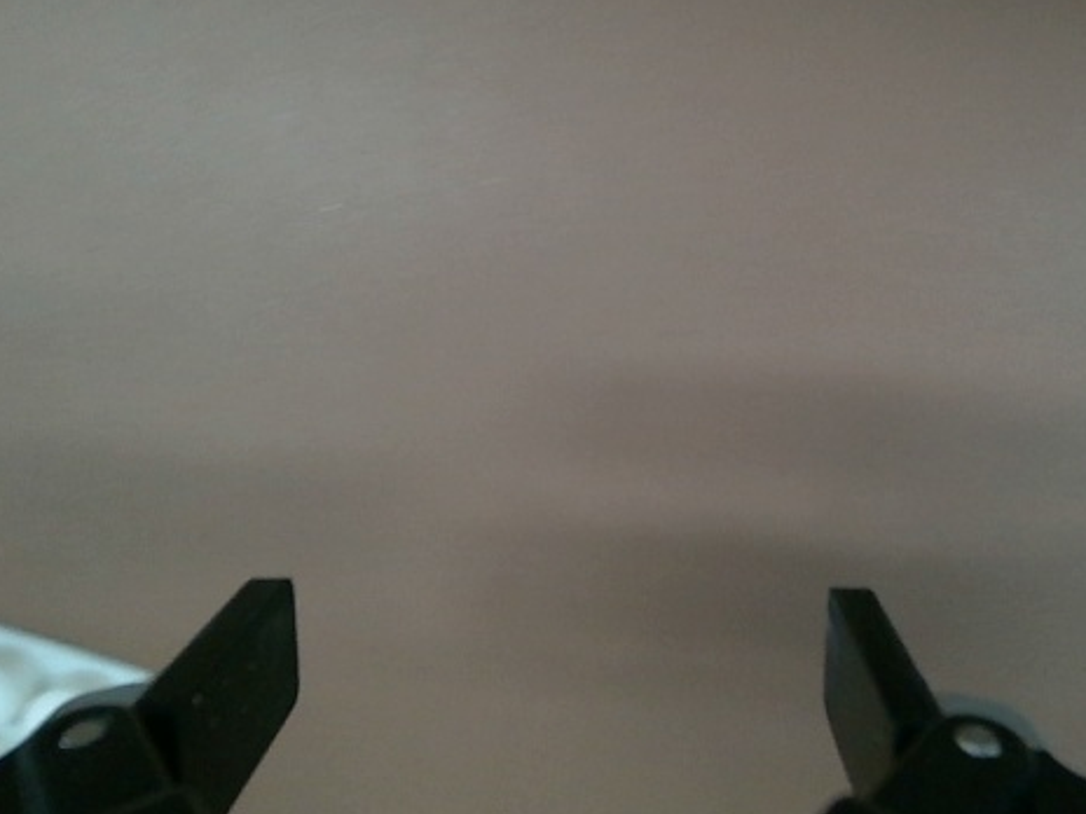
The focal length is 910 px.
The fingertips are one hundred seventy-one millimetres off the table.
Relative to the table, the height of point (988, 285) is zero millimetres.
